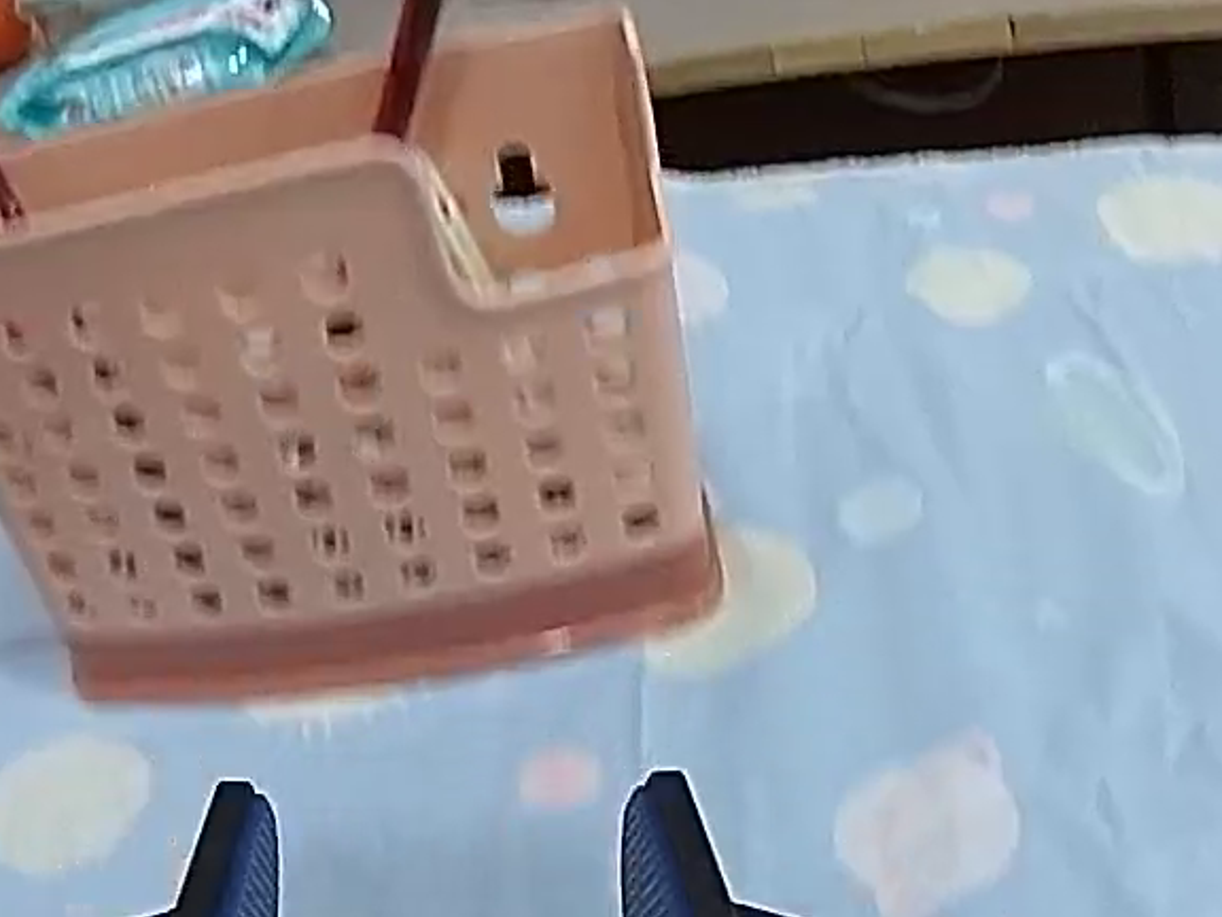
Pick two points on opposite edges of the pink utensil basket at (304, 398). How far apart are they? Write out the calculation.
Real size: about 15.6 cm
Edges: (246, 93), (359, 683)
Apparent size = sqrt((359 - 246)^2 + (683 - 93)^2) = 601 px
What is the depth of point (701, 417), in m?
0.400
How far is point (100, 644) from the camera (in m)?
0.355
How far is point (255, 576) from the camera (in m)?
0.331
